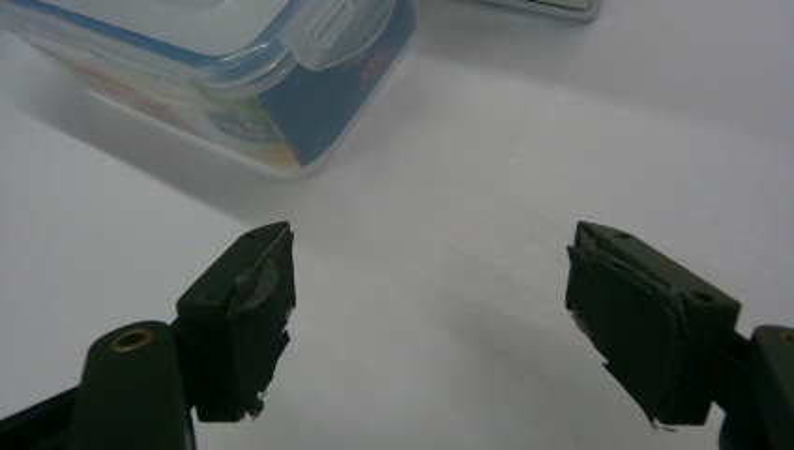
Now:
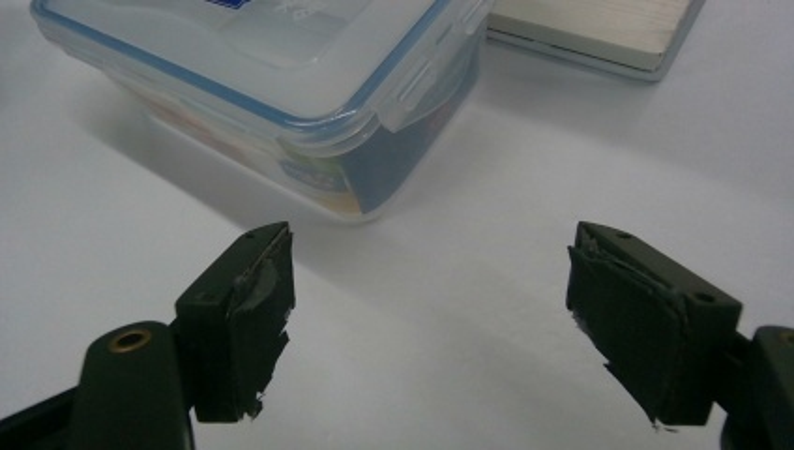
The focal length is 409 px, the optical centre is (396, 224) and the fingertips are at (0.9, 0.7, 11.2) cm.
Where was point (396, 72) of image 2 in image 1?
[307, 6]
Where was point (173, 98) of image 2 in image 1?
[89, 54]
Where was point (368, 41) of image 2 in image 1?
out of view
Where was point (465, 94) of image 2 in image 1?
[401, 44]
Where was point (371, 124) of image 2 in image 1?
[286, 61]
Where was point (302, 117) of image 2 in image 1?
[211, 55]
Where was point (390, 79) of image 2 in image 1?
[302, 14]
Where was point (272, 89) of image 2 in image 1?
[183, 31]
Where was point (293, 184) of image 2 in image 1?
[228, 142]
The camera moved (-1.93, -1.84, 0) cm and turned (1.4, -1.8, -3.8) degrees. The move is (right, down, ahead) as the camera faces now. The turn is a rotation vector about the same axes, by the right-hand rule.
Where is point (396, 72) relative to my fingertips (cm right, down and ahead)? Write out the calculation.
Same point in image 1: (307, 6)
Lens distortion: small
Corrected for the turn = (307, 6) rotated by (-1.4, 1.8, 3.8) degrees = (335, 15)
Shift in x = 335 - 396 = -61 px
Pixels from centre = 335 - 396 = -61 px
Depth = (focal length * move right - pixels from centre * move ahead) / shift = (409 * (-1.93) - (-61) * 0) / (-61) = (-789.37 - 0) / (-61) = -789.37 / (-61) = 12.9 cm
Right of the camera = (x - centre x) * depth / focal length = (396 - 396) * 12.9 / 409 = 0.0 cm
Down from the camera = (y - centre y) * depth / focal length = (72 - 224) * 12.9 / 409 = -4.8 cm
From the fingertips = (right, down, depth) - fingertips = (0.0, -4.8, 12.9) - (0.9, 0.7, 11.2) = (-0.9, -5.5, 1.7) cm
Would closing now pinch that exact spot? no
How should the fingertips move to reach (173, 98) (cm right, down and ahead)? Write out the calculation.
Same point in image 1: (89, 54)
Lens distortion: small
Corrected for the turn = (89, 54) rotated by (-1.4, 1.8, 3.8) degrees = (123, 50)
Shift in x = 123 - 173 = -50 px
Pixels from centre = 123 - 396 = -273 px
Depth = (focal length * move right - pixels from centre * move ahead) / shift = (409 * (-1.93) - (-273) * 0) / (-50) = (-789.37 - 0) / (-50) = -789.37 / (-50) = 15.8 cm
Right of the camera = (x - centre x) * depth / focal length = (173 - 396) * 15.8 / 409 = -8.6 cm
Down from the camera = (y - centre y) * depth / focal length = (98 - 224) * 15.8 / 409 = -4.9 cm
From the fingertips = (right, down, depth) - fingertips = (-8.6, -4.9, 15.8) - (0.9, 0.7, 11.2) = (-9.5, -5.6, 4.6) cm
Would closing now pinch that exact spot? no
